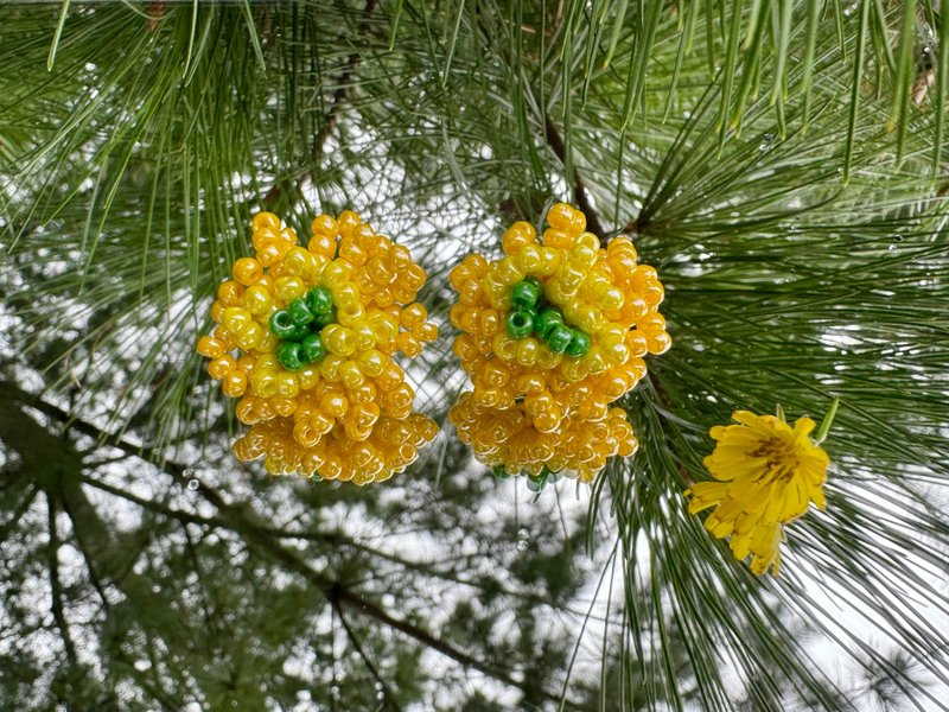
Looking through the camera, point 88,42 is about 16.4 centimeters away.
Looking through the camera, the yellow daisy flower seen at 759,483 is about 11.4 centimeters away.
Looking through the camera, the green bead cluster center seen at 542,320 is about 12.3 centimeters away.
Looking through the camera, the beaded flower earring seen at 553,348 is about 12.2 centimeters away.
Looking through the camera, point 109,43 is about 16.2 centimeters away.
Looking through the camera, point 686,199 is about 15.2 centimeters away.
